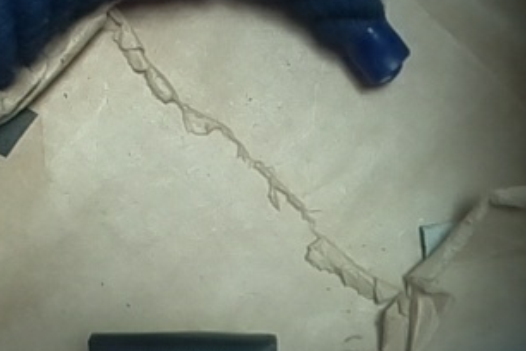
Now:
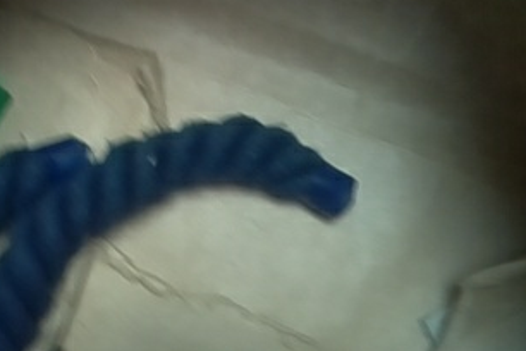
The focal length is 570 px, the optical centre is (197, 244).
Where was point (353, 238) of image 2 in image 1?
[382, 117]
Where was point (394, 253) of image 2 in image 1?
[418, 149]
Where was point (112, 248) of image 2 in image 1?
[128, 29]
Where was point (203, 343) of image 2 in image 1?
[186, 165]
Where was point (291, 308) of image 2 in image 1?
[291, 164]
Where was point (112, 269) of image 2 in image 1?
[119, 50]
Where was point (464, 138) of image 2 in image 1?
out of view
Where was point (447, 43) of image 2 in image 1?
out of view
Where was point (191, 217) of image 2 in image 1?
[223, 30]
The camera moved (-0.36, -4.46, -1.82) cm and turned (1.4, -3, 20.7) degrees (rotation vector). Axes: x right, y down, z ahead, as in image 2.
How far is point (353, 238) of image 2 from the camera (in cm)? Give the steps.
Same point in image 1: (382, 117)
Lens distortion: small
Without the rotation = (382, 117) rotated by (-1.4, 3, -20.7) degrees = (358, 66)
Parallax in y = 66 - 238 = -172 px
Pixels from centre = 66 - 244 = -178 px
Depth = (focal length * move down - pixels from centre * move ahead) / parallax = (570 * (-4.46) - (-178) * (-1.82)) / (-172) = (-2542.2 - 323.96) / (-172) = -2866.16 / (-172) = 16.7 cm
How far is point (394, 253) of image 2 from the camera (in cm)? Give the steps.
Same point in image 1: (418, 149)
Lens distortion: small
Without the rotation = (418, 149) rotated by (-1.4, 3, -20.7) degrees = (405, 83)
Parallax in y = 83 - 253 = -170 px
Pixels from centre = 83 - 244 = -161 px
Depth = (focal length * move down - pixels from centre * move ahead) / parallax = (570 * (-4.46) - (-161) * (-1.82)) / (-170) = (-2542.2 - 293.02) / (-170) = -2835.22 / (-170) = 16.7 cm
